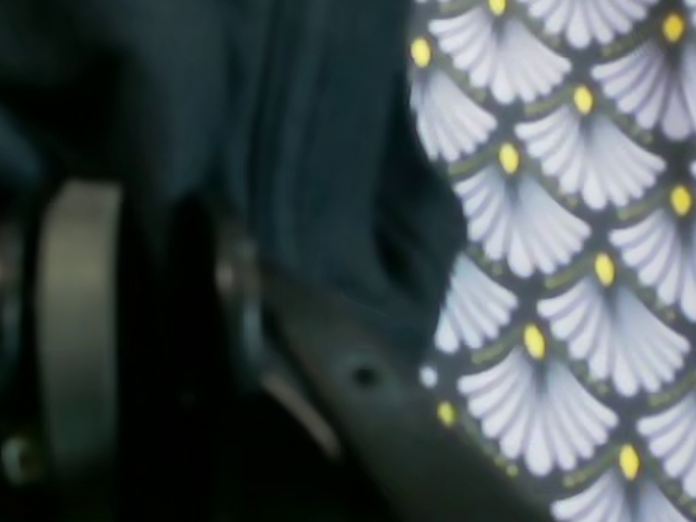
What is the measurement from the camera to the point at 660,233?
0.20 metres

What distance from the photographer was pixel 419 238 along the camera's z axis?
0.16 meters

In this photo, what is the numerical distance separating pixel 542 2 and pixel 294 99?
8.7cm

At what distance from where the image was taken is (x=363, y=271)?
14.9 centimetres

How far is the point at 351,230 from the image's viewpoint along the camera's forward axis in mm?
149

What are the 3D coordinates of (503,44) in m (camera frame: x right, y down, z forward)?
(0.032, -0.047, 0.199)

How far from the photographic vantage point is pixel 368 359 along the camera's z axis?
0.09 metres

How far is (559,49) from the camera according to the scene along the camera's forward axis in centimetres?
20.5

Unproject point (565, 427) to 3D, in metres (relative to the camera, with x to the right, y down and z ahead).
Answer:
(0.040, 0.032, 0.170)

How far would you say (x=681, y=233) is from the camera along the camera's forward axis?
0.652ft

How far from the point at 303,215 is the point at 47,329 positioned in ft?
0.21

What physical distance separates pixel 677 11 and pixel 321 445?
0.18 metres

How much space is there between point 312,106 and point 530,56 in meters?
0.07

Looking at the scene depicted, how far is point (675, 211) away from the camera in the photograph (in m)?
0.20

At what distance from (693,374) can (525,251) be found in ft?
0.14

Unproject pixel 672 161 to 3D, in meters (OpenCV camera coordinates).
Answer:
(0.068, -0.021, 0.205)

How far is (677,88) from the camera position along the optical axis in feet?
0.69
